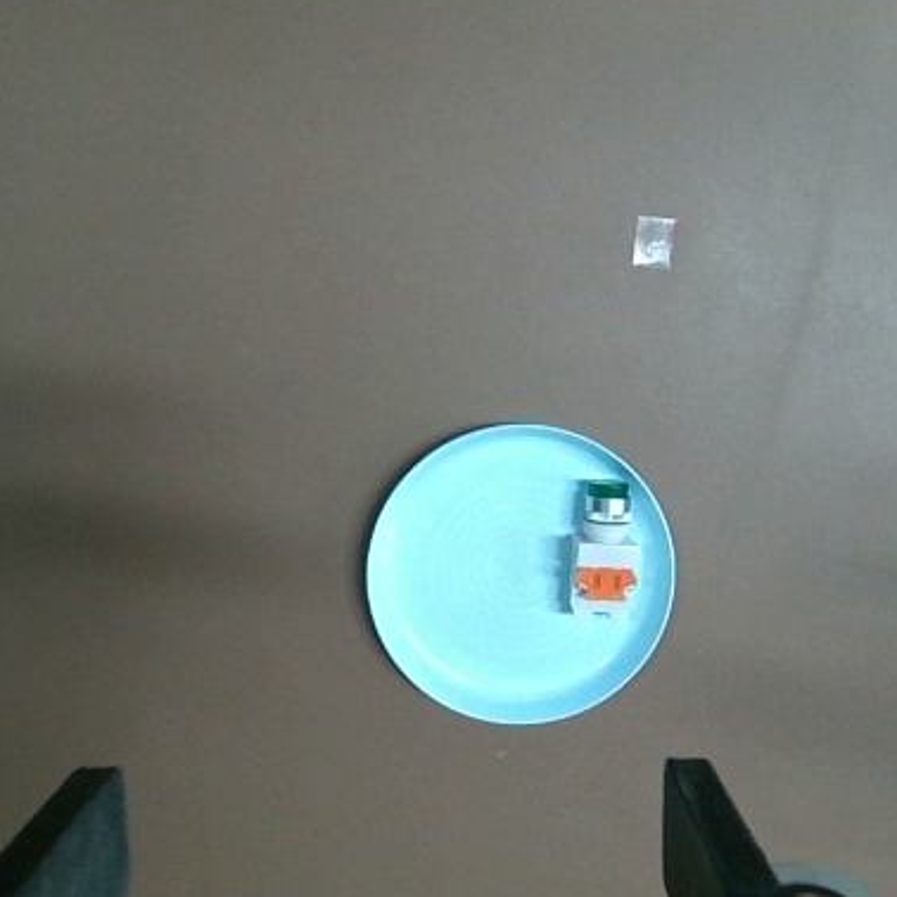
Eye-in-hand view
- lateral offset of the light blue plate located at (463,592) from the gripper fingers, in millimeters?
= right: 13
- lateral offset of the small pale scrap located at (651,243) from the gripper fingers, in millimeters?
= right: 123
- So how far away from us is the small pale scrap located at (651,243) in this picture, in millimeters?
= 541
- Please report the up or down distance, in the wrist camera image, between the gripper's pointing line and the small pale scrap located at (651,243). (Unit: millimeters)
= up: 141
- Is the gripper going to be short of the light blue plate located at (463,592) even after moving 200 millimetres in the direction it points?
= yes
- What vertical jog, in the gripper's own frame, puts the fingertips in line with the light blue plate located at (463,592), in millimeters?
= down: 69
